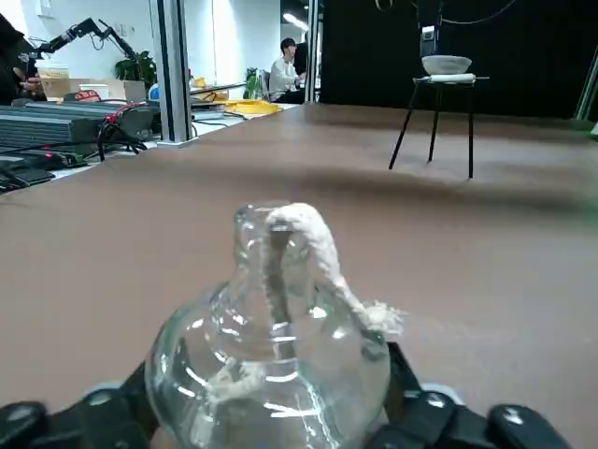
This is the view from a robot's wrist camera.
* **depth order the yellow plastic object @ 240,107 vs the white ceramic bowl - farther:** The yellow plastic object.
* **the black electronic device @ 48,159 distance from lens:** 49.2 cm.
